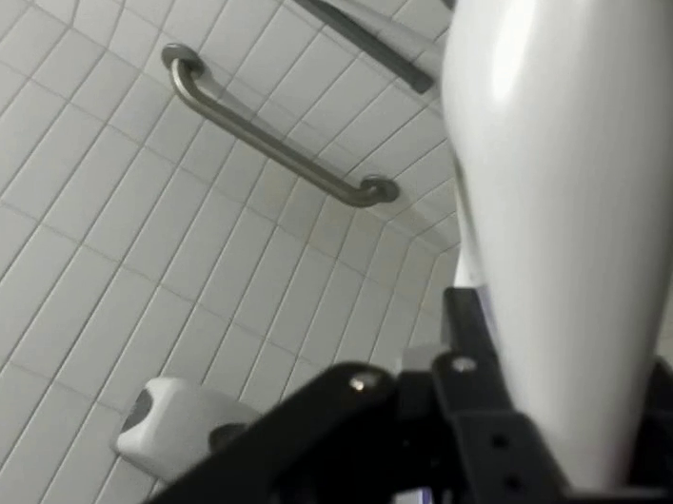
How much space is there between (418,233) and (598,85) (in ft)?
4.75

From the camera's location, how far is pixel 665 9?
10.1 cm

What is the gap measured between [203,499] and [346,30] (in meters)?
1.08

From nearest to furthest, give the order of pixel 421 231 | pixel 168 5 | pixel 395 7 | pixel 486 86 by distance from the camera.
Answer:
pixel 486 86 < pixel 395 7 < pixel 168 5 < pixel 421 231

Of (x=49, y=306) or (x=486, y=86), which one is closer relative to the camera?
(x=486, y=86)

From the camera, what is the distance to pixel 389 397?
0.385ft

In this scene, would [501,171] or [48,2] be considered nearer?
[501,171]

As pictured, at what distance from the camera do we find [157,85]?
1.34 meters

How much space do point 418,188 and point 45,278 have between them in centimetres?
70.2

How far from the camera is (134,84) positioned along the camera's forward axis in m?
1.32

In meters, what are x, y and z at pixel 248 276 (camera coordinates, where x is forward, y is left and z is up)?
(1.327, 0.163, -0.046)

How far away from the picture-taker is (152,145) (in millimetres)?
1297

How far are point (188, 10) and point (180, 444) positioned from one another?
27.63 inches

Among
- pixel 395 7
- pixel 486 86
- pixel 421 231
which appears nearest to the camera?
pixel 486 86

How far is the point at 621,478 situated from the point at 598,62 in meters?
0.06

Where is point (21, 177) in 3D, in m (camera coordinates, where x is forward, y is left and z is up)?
(1.156, 0.500, 0.119)

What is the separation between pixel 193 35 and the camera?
1.23 meters

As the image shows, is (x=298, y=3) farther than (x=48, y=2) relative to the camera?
No

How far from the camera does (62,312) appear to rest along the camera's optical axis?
1.13 meters

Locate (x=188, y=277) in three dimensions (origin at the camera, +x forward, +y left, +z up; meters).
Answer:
(1.261, 0.262, -0.045)

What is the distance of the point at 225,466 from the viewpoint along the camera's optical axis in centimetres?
9.9

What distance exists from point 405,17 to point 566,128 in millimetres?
1034

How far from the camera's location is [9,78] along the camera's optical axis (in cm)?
119.6
